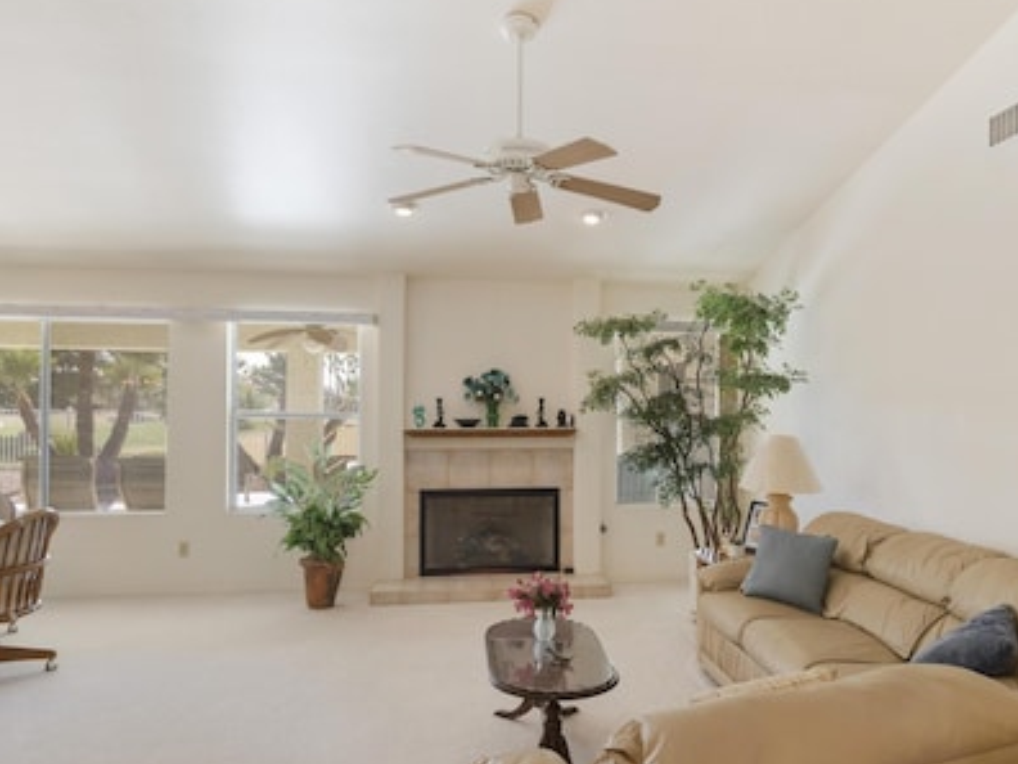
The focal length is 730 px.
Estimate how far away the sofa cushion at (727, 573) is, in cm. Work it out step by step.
Edges: (696, 578), (750, 567)
Physical size: about 30.2 cm
Apparent size = sqrt((750 - 696)^2 + (578 - 567)^2) = 55 px
Depth = focal length * physical size / apparent size = 730 * 30.2 / 55 = 400.8 cm
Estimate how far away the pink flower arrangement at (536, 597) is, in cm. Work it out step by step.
Edges: (507, 593), (571, 593)
Physical size: about 27.4 cm
Apparent size = 571 - 507 = 64 px
Depth = focal length * physical size / apparent size = 730 * 27.4 / 64 = 312.5 cm
